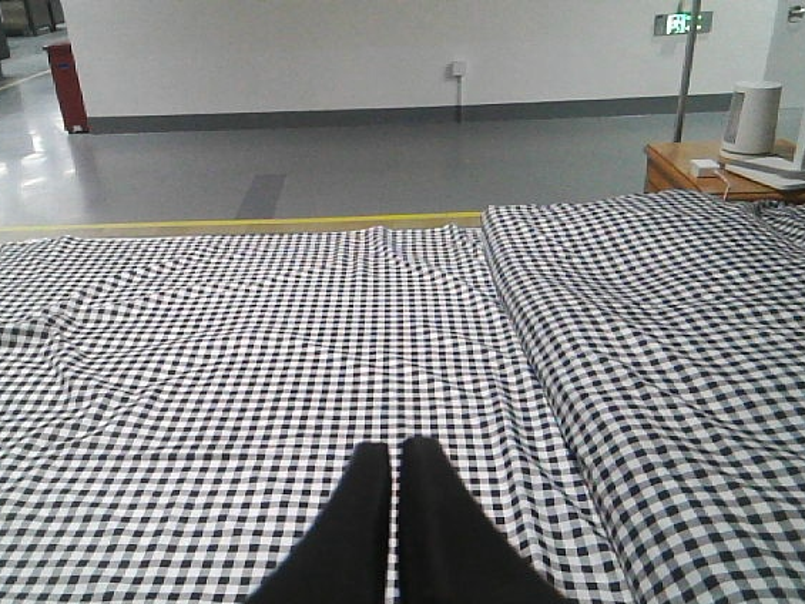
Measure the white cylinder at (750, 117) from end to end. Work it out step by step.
Physical span ≈ 18.5 cm
Edges: (746, 153), (756, 81)
Apparent span = √((756 - 746)² + (153 - 81)²) = 73 px
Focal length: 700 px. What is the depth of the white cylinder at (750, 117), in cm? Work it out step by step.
Distance = focal length × physical span / apparent span = 700 × 18.5 / 73 = 177.4 cm
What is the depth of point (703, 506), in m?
0.63
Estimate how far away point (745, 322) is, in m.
0.93
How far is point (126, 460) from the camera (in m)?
0.84
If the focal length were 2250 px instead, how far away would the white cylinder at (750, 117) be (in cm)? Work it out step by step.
Distance = focal length × physical span / apparent span = 2250 × 18.5 / 73 = 570.2 cm
